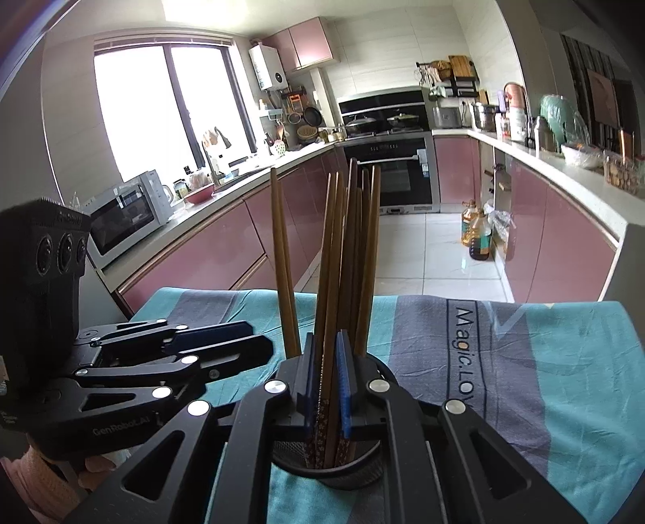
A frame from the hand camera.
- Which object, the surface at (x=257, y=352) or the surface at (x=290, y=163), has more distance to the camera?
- The surface at (x=290, y=163)
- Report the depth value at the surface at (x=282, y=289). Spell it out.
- Fourteen centimetres
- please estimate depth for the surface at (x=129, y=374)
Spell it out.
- Seven centimetres
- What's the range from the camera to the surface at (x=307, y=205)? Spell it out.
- One hundred sixty-seven centimetres
